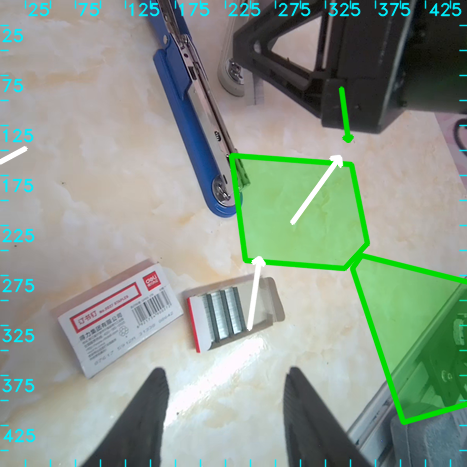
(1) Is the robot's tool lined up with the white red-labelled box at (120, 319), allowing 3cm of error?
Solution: No
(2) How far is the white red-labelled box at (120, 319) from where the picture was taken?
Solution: About 17.1cm
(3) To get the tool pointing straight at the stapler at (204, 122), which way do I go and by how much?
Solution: Left by 1.4cm and up by 6.7cm
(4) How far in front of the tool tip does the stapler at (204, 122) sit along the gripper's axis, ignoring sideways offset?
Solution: About 17.7cm
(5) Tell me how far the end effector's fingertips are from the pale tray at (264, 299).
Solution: About 14.8cm
